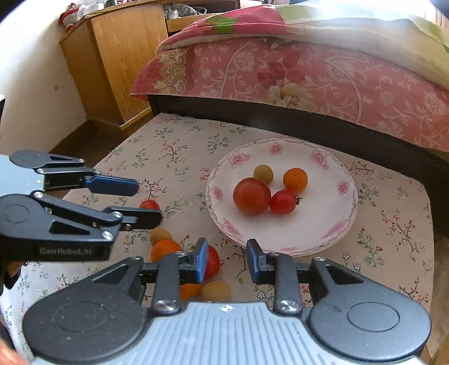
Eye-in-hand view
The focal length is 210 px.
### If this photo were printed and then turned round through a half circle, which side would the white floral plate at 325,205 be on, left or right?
left

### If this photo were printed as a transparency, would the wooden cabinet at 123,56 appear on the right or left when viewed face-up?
left

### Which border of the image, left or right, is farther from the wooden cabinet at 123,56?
right

